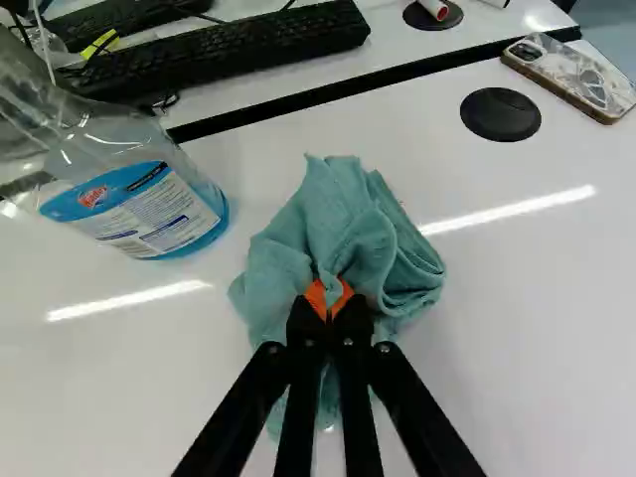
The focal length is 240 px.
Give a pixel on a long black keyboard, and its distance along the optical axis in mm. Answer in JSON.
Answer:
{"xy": [219, 55], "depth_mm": 330}

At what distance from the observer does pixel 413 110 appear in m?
0.299

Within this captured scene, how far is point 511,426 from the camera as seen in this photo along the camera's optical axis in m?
0.171

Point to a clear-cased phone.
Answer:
[571, 79]

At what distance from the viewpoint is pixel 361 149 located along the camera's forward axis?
0.935 feet

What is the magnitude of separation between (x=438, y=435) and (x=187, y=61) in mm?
477

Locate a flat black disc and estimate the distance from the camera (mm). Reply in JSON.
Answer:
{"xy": [499, 114], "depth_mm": 279}

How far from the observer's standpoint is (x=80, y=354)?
0.224 m

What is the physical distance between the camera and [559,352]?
18.6cm

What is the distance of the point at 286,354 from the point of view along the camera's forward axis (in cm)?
12.4

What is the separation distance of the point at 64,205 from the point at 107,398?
173mm

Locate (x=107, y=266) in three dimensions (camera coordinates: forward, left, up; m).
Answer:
(0.258, 0.242, -0.022)

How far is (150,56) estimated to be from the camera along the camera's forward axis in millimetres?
353

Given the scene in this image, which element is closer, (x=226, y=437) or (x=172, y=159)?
(x=226, y=437)

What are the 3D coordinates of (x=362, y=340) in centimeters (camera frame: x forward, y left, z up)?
(12.8, -1.9, -5.0)

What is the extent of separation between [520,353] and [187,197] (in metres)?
0.305

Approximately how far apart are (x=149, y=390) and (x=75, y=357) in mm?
93

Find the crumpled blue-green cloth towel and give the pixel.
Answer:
(348, 218)

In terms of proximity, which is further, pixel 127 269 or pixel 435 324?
pixel 127 269

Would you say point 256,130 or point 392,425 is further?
point 256,130

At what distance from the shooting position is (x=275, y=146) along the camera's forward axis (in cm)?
30.1
